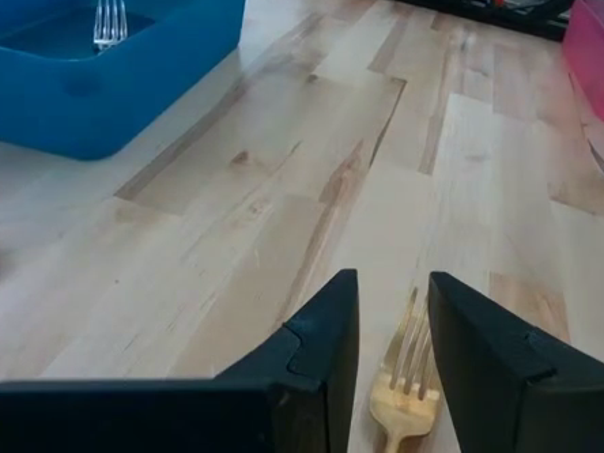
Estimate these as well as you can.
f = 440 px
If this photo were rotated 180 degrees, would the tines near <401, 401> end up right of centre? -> no
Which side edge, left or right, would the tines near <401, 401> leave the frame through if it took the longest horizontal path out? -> left
